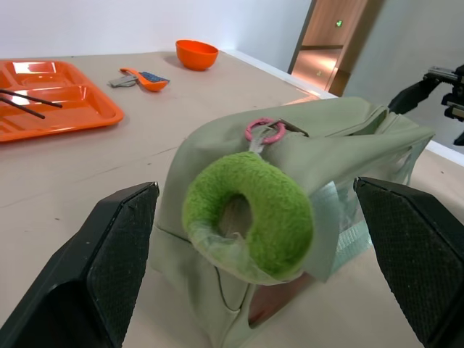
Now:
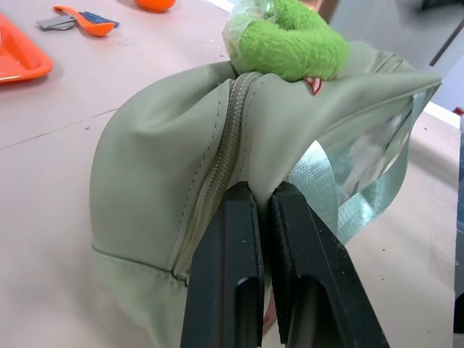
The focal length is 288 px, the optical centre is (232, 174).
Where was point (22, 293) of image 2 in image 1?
hidden
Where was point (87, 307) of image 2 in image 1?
[154, 298]
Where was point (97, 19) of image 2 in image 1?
[152, 77]
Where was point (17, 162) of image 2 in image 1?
[99, 187]
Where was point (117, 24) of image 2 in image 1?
[169, 81]
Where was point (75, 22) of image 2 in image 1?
[136, 80]
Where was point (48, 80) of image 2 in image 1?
[118, 126]
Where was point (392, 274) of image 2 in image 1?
hidden
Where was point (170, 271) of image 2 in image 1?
hidden
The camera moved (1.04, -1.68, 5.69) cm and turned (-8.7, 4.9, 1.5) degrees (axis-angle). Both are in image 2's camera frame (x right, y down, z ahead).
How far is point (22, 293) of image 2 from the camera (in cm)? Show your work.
In image 1: hidden, so can't triangulate
Depth by eye ≈ 16.8 cm
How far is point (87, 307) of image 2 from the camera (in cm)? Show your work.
In image 1: (154, 298)
Lens distortion: small
With the camera's turn undone = (154, 298) rotated by (8.7, -4.9, -1.5) degrees = (134, 254)
Parallax in y = 254 − 307 = -53 px
Pixels from centre = 254 − 174 = 80 px
Depth = (focal length × move down − pixels from centre × move ahead) ÷ parallax = (288 × (-1.68) − 80 × 5.69) ÷ (-53) = (-483.84 − 455.2) ÷ (-53) = -939.04 ÷ (-53) = 17.7 cm
